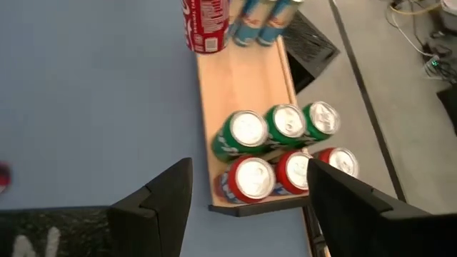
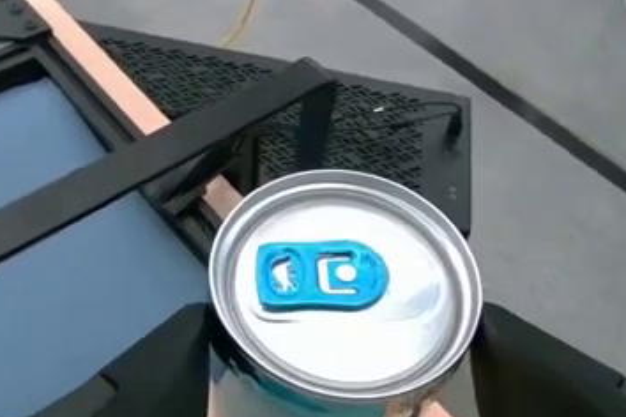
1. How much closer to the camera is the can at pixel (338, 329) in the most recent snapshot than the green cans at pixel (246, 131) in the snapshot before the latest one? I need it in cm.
22.8 centimeters
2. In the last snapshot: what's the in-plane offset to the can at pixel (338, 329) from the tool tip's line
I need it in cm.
left 0.3 centimeters and up 0.6 centimeters
